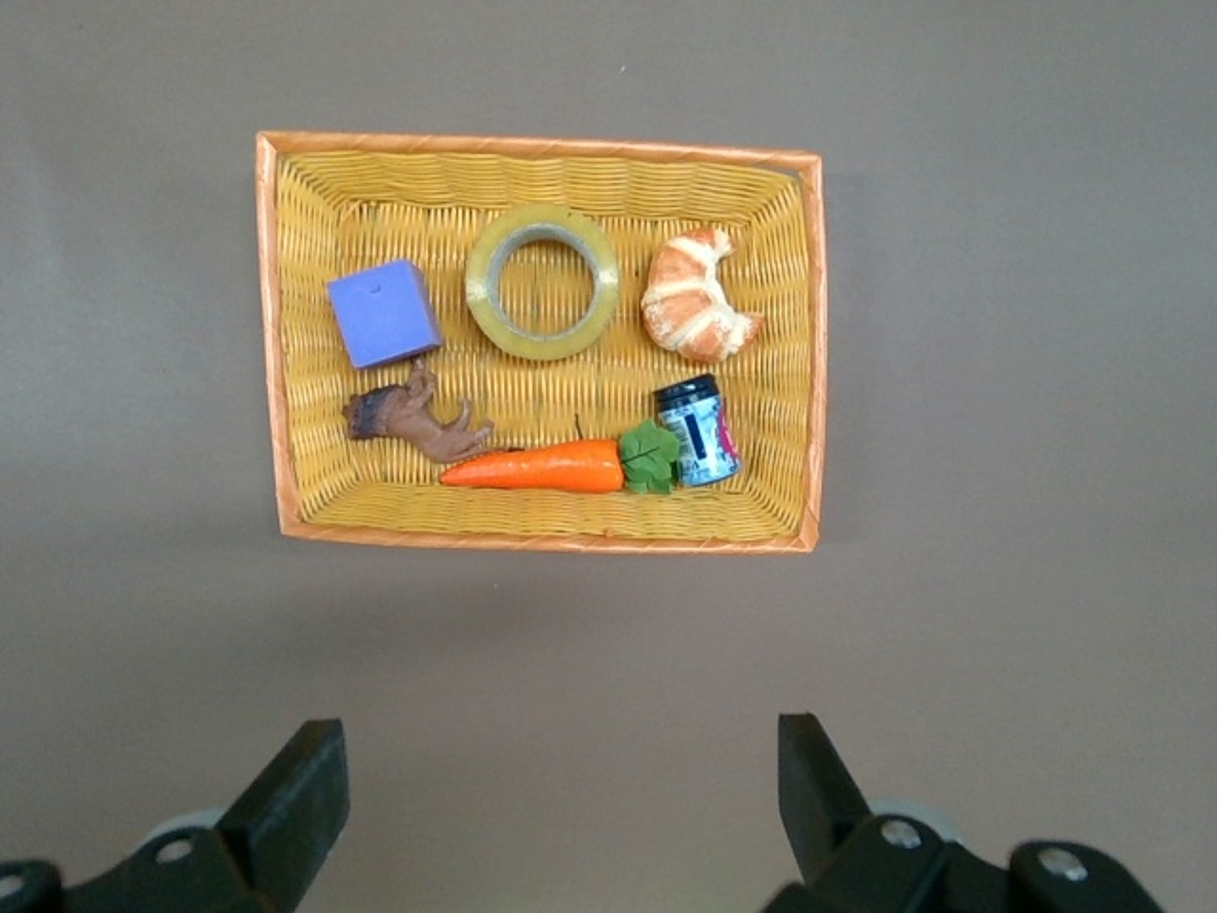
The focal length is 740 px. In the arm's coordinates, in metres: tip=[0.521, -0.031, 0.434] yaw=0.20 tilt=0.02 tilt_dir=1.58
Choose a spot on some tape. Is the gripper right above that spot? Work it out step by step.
Tape: pixel (544, 349)
Spot straight below the gripper: (592, 483)
Error right in the image ≈ -0.035 m
Error up in the image ≈ 0.104 m
Image right, in the arm's axes = (cos(yaw), sin(yaw)) = (cos(0.20), sin(0.20)) = (0.980, 0.199)
Image up, in the arm's axes = (-sin(yaw), cos(yaw)) = (-0.199, 0.980)
Move = error right × image right + error up × image up = -0.035 × (0.980, 0.199) + 0.104 × (-0.199, 0.980) = (-0.055, 0.095) m
Goal = tip + move = (0.521, -0.031) + (-0.055, 0.095) = (0.466, 0.064) m
Length of the move = √((-0.055)² + 0.095²) = 0.110 m
Lined up (within 0.02 m)? 0.110 ≥ 0.02, so no
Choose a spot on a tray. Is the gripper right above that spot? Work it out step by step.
Tray: pixel (533, 149)
Spot straight below the gripper: (592, 483)
Error right in the image ≈ -0.036 m
Error up in the image ≈ 0.240 m
Image right, in the arm's axes = (cos(yaw), sin(yaw)) = (cos(0.20), sin(0.20)) = (0.980, 0.199)
Image up, in the arm's axes = (-sin(yaw), cos(yaw)) = (-0.199, 0.980)
Move = error right × image right + error up × image up = -0.036 × (0.980, 0.199) + 0.240 × (-0.199, 0.980) = (-0.083, 0.228) m
Goal = tip + move = (0.521, -0.031) + (-0.083, 0.228) = (0.438, 0.197) m
Length of the move = √((-0.083)² + 0.228²) = 0.243 m
Lined up (within 0.02 m)? 0.243 ≥ 0.02, so no
